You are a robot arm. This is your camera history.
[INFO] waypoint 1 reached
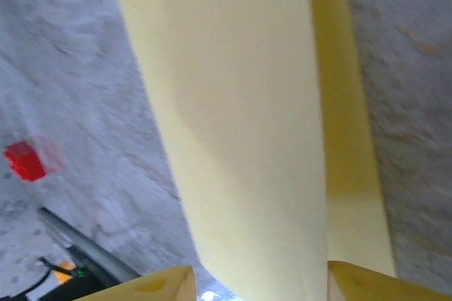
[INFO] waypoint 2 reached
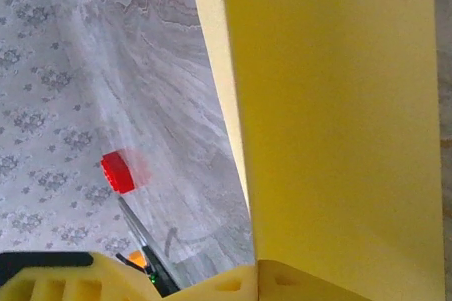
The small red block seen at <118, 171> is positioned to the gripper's left.
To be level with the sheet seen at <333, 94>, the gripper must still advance 1.6 cm.
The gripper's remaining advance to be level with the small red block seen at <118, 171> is 34.1 cm.
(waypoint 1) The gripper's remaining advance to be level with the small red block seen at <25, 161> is 30.4 cm.
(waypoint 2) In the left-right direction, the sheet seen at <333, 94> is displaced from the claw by 1.7 cm to the right.
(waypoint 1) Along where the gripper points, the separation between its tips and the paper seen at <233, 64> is 4.2 cm.
